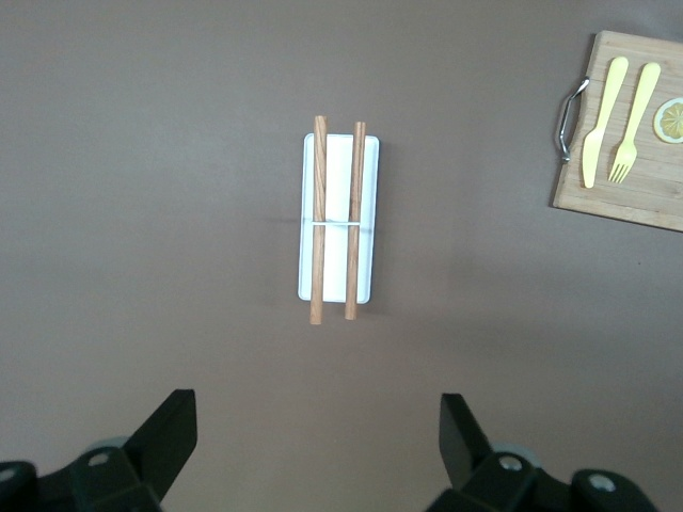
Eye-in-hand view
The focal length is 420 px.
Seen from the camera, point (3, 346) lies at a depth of 0.651 m.
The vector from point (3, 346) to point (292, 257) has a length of 0.486 m.
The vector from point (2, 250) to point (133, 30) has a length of 0.388 m.
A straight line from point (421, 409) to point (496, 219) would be 0.311 m long.
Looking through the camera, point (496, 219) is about 0.599 m away.
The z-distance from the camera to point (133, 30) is 0.583 m.
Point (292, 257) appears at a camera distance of 0.617 m.
